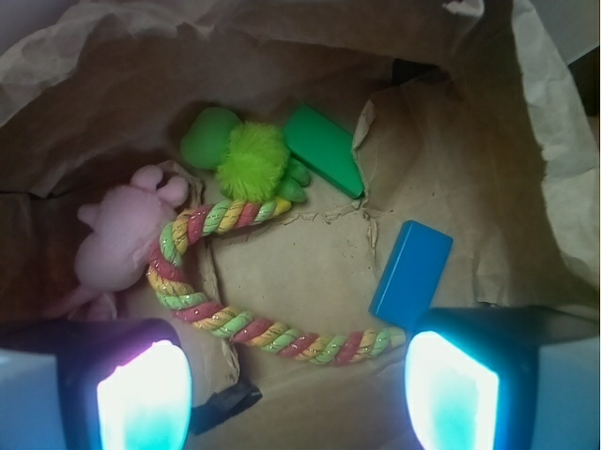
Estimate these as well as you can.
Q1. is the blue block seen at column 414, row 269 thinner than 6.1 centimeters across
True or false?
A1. true

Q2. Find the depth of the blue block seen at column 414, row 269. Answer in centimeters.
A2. approximately 18.6 centimeters

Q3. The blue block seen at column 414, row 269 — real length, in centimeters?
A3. approximately 6.2 centimeters

